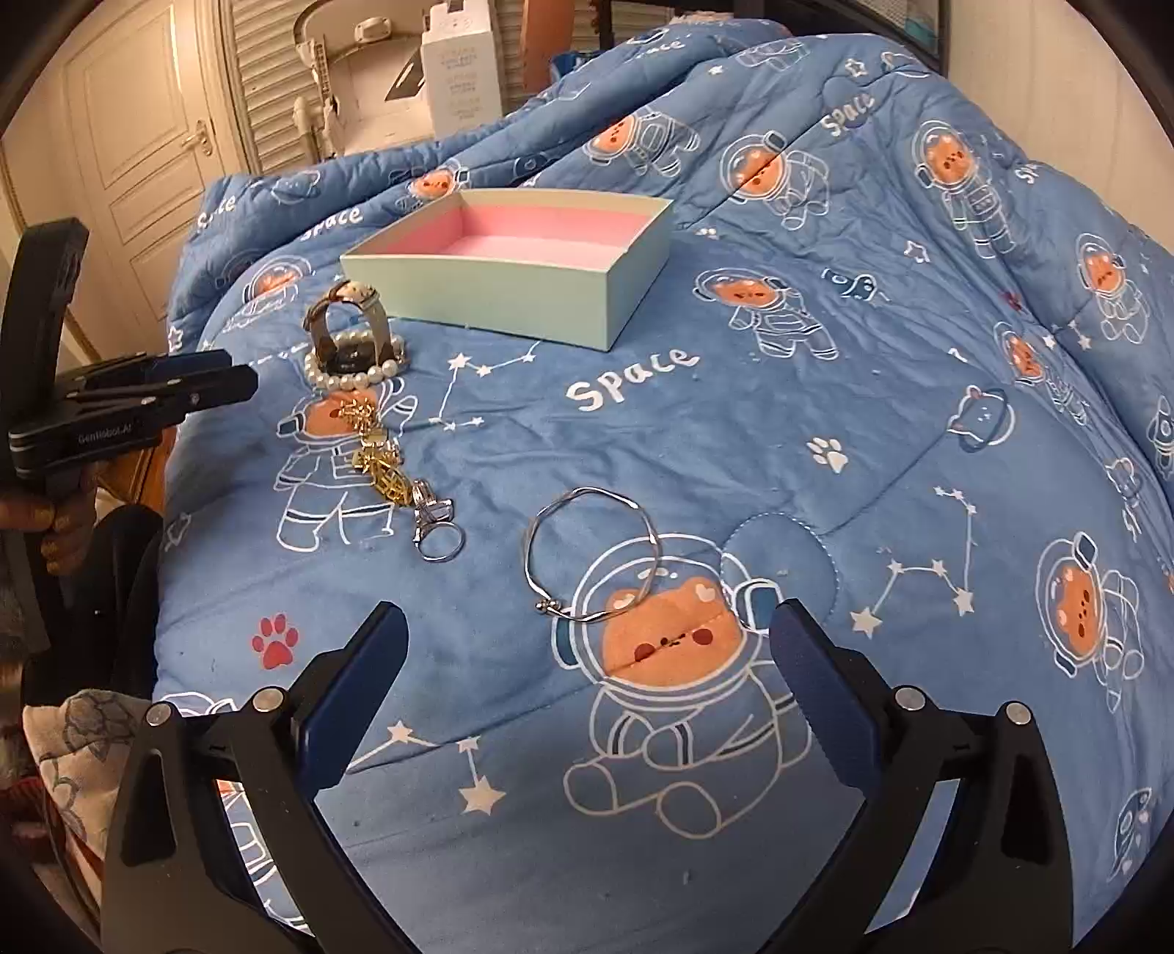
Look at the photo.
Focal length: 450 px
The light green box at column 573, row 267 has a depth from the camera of twenty-one centimetres.
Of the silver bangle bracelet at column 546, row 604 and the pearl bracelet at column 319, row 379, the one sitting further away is the pearl bracelet.
